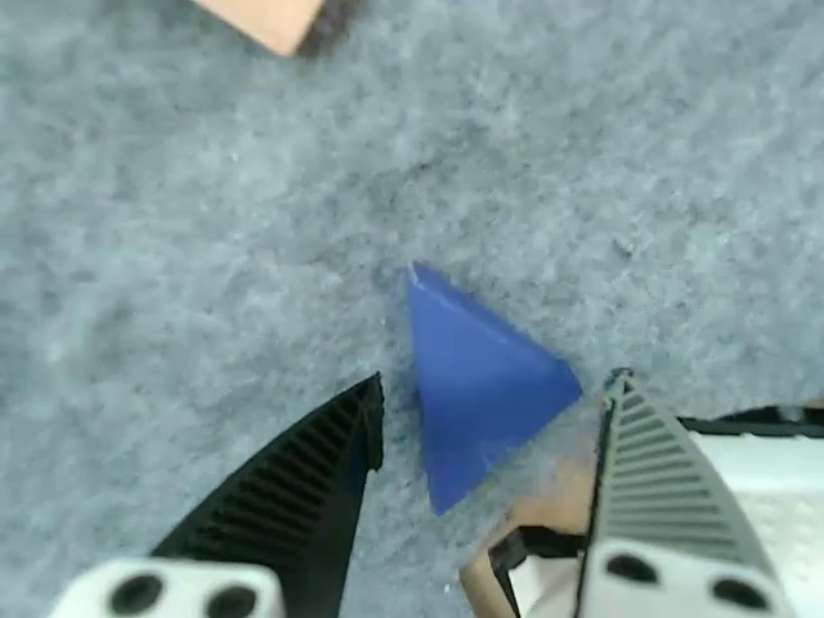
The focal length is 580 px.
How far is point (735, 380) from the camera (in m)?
0.132
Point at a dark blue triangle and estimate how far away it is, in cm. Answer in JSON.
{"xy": [478, 385], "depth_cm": 11.6}
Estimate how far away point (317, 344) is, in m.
0.116
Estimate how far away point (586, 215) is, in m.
0.108
